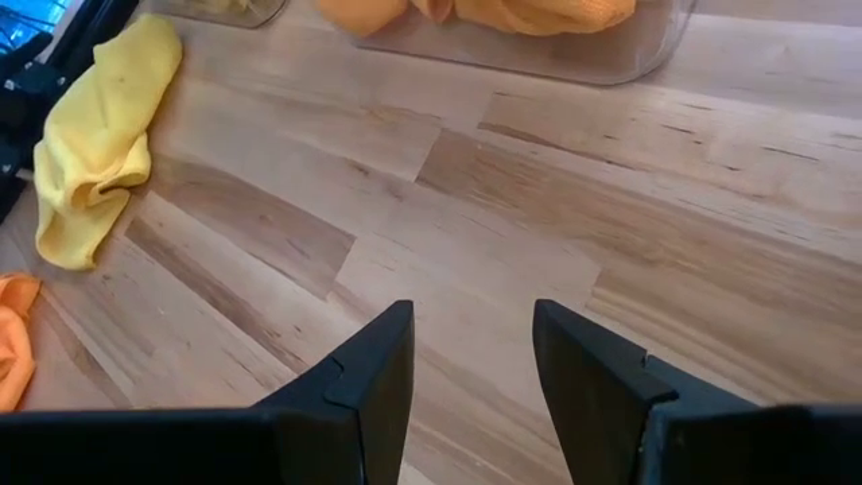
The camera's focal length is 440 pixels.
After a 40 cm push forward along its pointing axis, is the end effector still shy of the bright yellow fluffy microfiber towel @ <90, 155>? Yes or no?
no
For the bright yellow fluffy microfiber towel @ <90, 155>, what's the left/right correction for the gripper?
31.8 cm left
